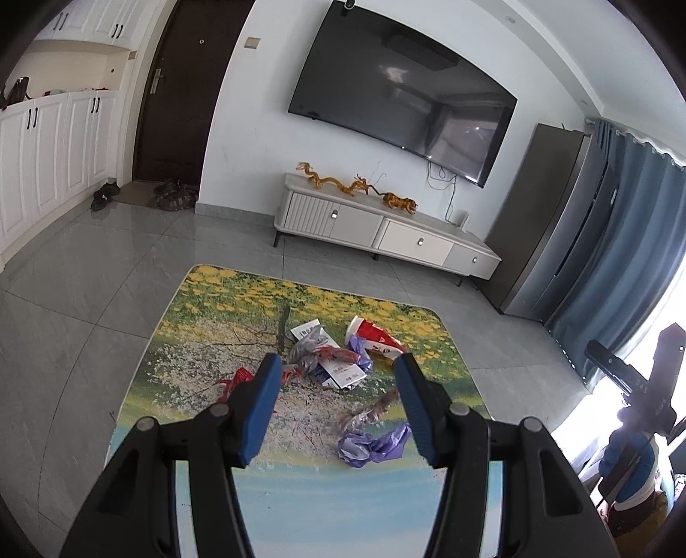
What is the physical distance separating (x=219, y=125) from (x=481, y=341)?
221.1cm

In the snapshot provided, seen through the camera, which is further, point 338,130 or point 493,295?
point 493,295

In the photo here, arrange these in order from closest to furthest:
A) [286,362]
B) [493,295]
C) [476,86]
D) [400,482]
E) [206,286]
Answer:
[400,482] → [286,362] → [206,286] → [476,86] → [493,295]

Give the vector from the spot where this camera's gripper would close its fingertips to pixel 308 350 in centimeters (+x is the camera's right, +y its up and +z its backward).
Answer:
(-4.2, -5.1, -22.9)

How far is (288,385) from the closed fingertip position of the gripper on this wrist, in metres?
0.26

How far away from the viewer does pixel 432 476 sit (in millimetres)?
285

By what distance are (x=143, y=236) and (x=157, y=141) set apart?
4.131 ft

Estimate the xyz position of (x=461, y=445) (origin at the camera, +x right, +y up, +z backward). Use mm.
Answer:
(35, -45, -61)

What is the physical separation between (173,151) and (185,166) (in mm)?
205

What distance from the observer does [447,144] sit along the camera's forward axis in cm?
157.2

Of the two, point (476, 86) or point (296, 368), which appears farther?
point (476, 86)

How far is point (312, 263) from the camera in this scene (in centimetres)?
159.4

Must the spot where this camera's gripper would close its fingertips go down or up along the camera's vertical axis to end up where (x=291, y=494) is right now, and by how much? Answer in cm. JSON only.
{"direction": "down", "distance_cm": 19.5}

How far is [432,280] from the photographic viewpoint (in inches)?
78.40

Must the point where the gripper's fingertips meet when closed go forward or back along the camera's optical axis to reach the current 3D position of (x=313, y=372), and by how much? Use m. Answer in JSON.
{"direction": "forward", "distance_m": 0.232}

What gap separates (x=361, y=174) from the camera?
5.519 ft

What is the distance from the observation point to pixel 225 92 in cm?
120.8

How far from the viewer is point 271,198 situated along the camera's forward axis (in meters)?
1.70

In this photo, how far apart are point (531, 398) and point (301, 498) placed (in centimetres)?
160.6

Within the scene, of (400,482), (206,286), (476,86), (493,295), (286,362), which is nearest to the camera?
(400,482)

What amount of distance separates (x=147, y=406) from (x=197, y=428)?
0.28m

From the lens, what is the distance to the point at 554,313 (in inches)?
79.94

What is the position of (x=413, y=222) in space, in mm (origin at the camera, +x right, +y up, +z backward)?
(491, 446, -1665)

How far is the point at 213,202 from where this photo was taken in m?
1.65

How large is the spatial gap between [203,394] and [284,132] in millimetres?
1619

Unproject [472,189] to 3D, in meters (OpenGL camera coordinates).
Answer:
(1.099, 0.823, -1.873)

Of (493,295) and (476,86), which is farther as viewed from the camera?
(493,295)
